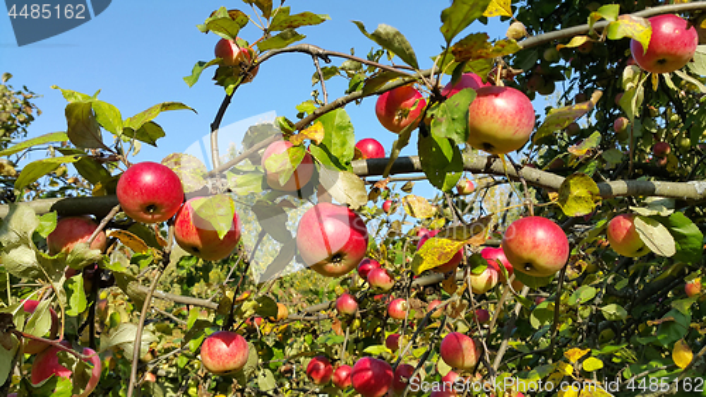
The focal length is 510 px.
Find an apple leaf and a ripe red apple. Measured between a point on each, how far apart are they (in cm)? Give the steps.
Apple leaf: pixel (482, 47), depth ≈ 38.4 cm
Ripe red apple: pixel (332, 239), depth ≈ 49.9 cm
Difference across the image ≈ 19.4 cm
Depth difference = 49.9 - 38.4 = 11.5 cm
Distance = sqrt(difference across the image^2 + depth difference^2) = sqrt(19.4^2 + 11.5^2) = 22.6 cm
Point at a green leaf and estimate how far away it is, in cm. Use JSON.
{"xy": [41, 170], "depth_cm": 49.6}
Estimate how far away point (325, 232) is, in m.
0.50
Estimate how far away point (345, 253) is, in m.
0.52
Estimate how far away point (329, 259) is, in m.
0.52
